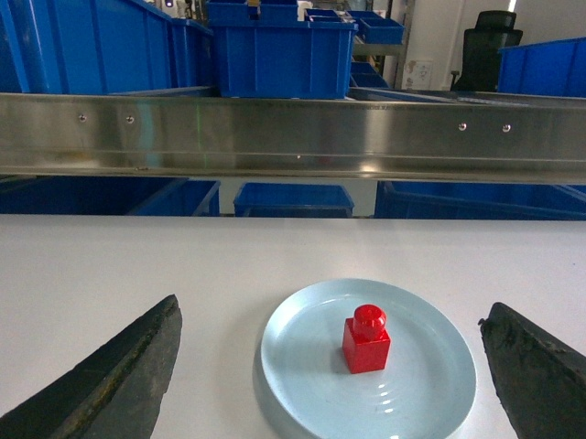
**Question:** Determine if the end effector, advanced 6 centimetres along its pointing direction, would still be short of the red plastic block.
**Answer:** Yep.

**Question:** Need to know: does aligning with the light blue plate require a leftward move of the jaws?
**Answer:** Nope.

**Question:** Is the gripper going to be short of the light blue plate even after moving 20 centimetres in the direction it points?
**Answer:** Nope.

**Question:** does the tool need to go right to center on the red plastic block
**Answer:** Yep.

